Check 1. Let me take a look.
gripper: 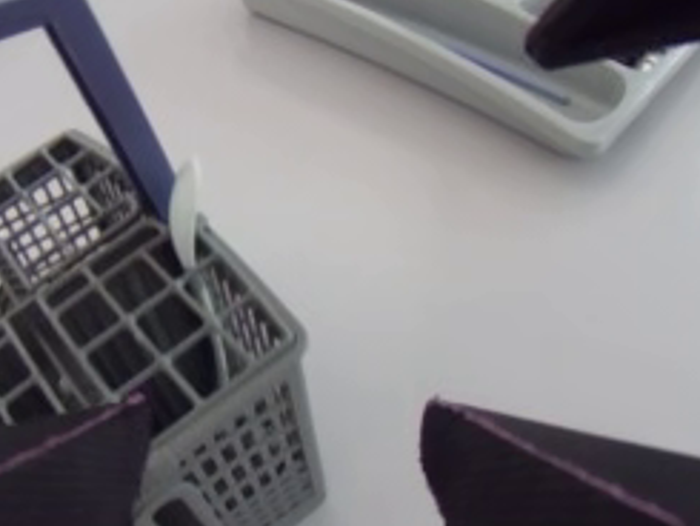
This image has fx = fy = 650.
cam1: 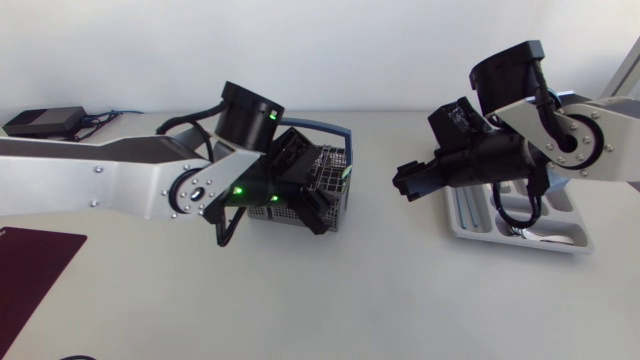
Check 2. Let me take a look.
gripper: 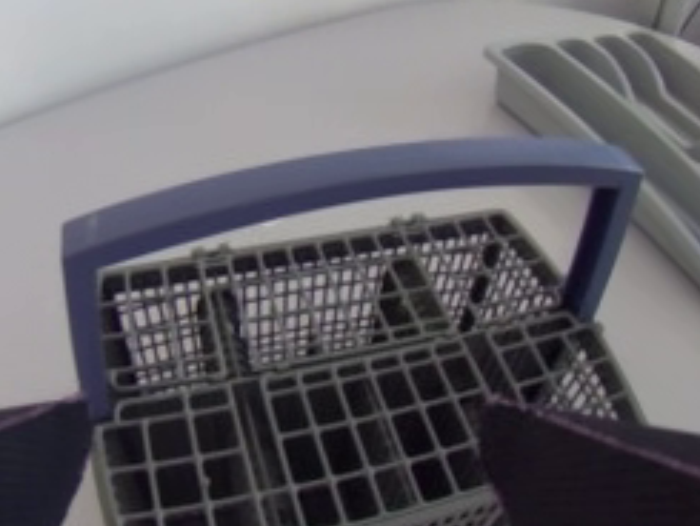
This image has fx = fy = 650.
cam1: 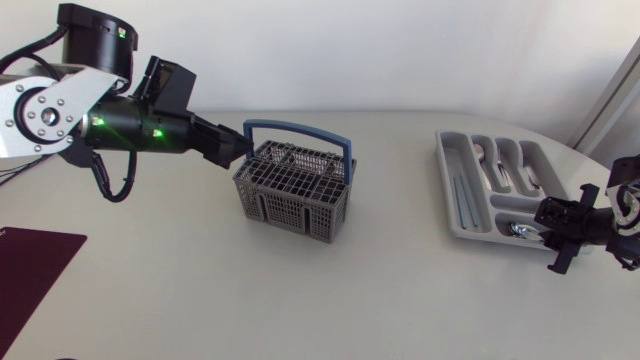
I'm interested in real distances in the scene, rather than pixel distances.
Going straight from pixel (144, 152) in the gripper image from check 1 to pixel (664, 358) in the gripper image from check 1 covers 10.0 inches.
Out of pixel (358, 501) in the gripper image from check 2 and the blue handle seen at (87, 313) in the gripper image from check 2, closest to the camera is the blue handle seen at (87, 313) in the gripper image from check 2.
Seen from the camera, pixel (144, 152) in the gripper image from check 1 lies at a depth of 7.1 inches.
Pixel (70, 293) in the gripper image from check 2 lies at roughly 7.2 inches from the camera.
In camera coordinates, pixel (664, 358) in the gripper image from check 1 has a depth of 11.4 inches.
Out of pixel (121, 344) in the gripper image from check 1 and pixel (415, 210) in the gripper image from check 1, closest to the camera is pixel (121, 344) in the gripper image from check 1.
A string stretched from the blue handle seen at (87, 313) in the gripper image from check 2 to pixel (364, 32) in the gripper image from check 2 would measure 25.4 inches.
